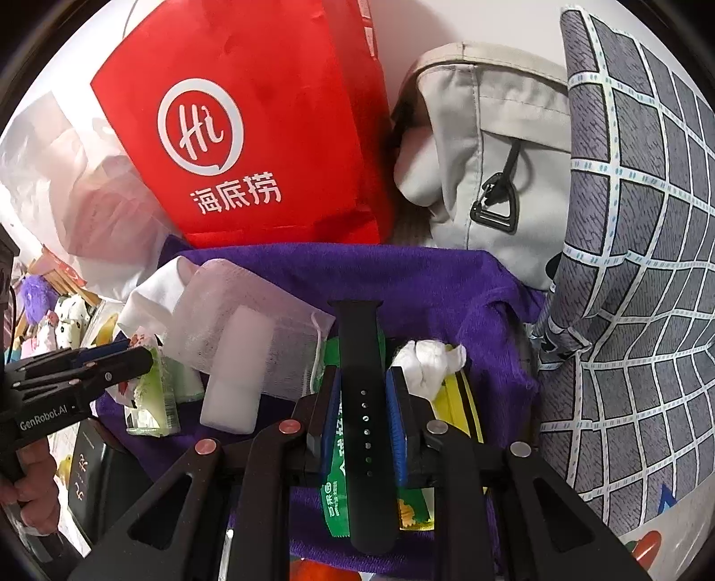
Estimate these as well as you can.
Camera-to-green sachet at column 333, row 501 range?
A) 174 millimeters B) 108 millimeters C) 280 millimeters
B

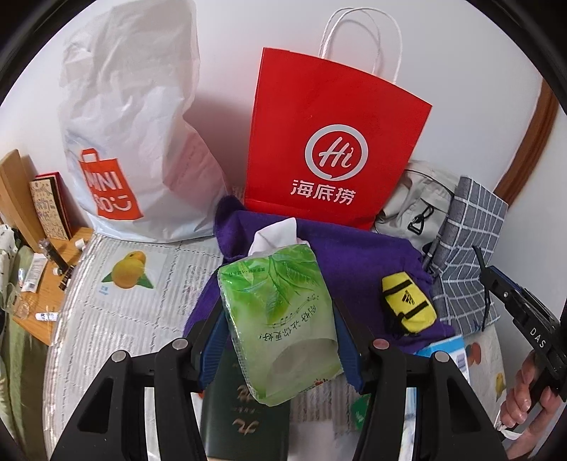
Camera-to-purple blanket at column 358, row 259 range?
A) 353 millimeters B) 168 millimeters C) 80 millimeters D) 38 millimeters
A

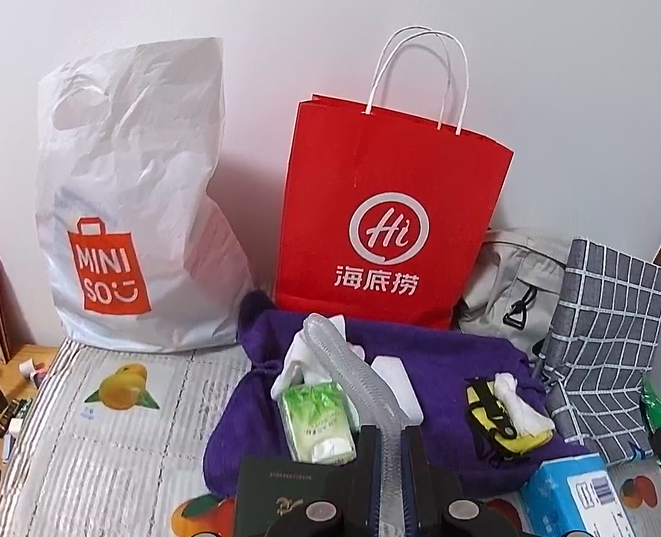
Camera-to-red paper bag at column 388, row 210 range?
A) 191 millimeters B) 388 millimeters
B

